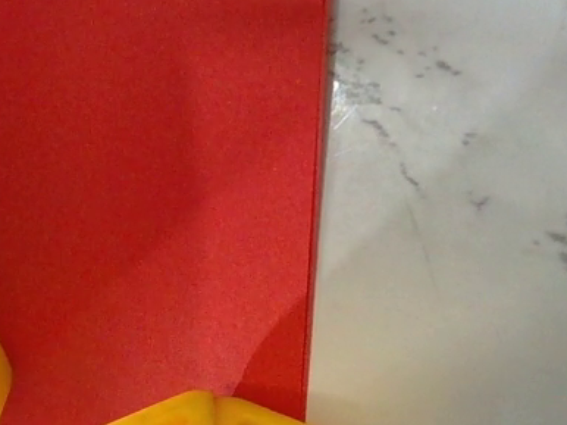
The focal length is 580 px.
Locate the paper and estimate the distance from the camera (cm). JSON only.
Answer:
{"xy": [110, 137], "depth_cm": 9.4}

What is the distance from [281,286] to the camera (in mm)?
81

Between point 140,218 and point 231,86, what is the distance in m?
0.03

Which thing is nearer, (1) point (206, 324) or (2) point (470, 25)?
(2) point (470, 25)

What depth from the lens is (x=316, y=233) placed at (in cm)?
7.6

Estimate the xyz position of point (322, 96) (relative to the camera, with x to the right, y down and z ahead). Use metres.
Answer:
(0.005, -0.014, 0.072)

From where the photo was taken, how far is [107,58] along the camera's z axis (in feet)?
0.30

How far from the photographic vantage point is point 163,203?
0.09 meters

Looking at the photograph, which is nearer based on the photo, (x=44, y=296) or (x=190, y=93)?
(x=190, y=93)

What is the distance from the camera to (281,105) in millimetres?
75

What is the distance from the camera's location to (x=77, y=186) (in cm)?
10.2

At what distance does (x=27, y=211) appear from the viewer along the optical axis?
0.11 m

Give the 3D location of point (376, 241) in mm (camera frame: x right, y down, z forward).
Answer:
(11, 4, 72)

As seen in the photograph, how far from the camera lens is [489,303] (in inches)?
2.60

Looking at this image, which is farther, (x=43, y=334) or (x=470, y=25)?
(x=43, y=334)

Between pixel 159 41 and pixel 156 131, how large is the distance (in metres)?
0.01

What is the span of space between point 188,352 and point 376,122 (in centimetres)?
4.9

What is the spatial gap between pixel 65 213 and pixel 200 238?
33mm
